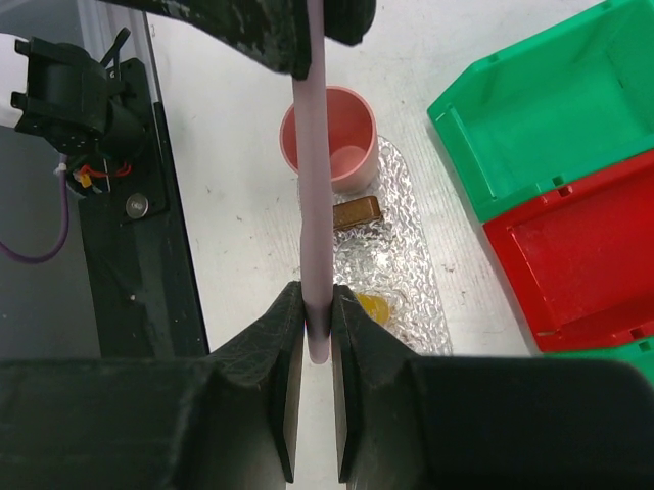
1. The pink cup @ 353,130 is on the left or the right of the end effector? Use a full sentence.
With the gripper as reference, the pink cup @ 353,130 sits to the right.
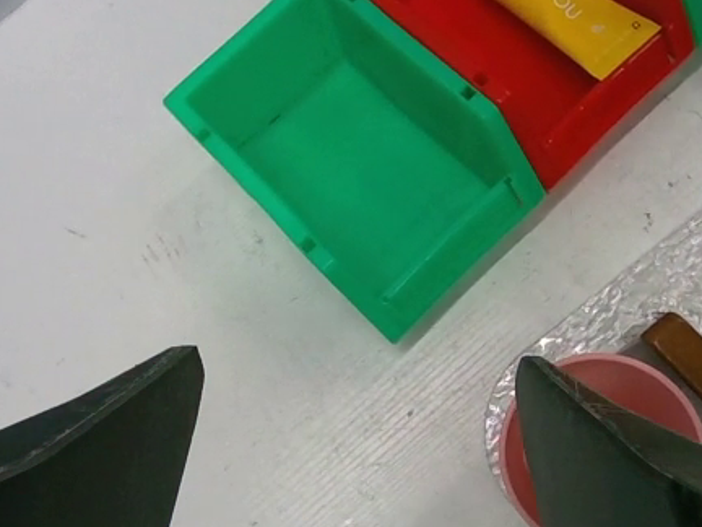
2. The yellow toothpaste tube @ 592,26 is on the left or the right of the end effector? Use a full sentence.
With the gripper as reference, the yellow toothpaste tube @ 592,26 sits to the right.
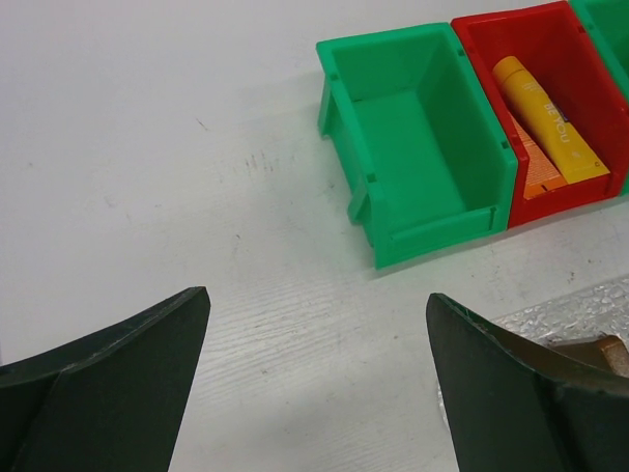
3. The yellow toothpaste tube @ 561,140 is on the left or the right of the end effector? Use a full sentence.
With the gripper as reference, the yellow toothpaste tube @ 561,140 sits to the right.
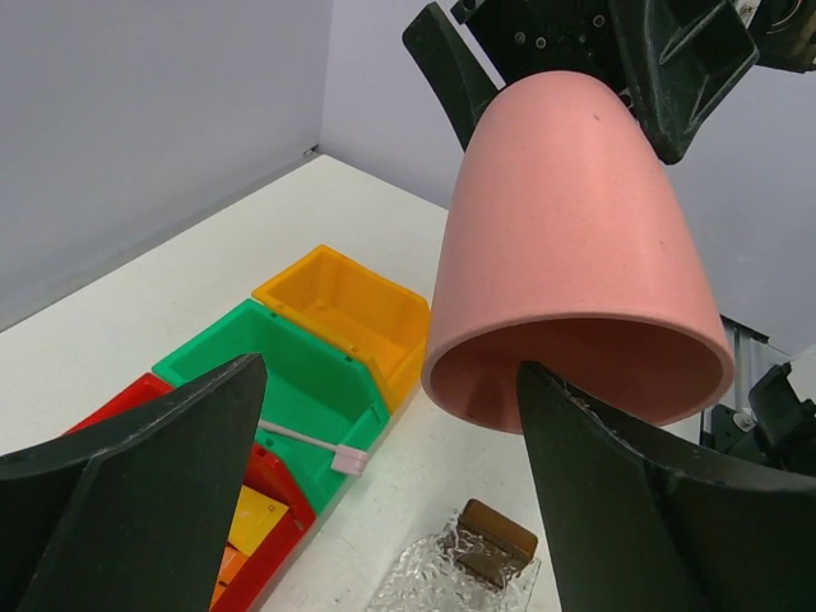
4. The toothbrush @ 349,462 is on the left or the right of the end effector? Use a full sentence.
With the gripper as reference, the toothbrush @ 349,462 sits to the left.
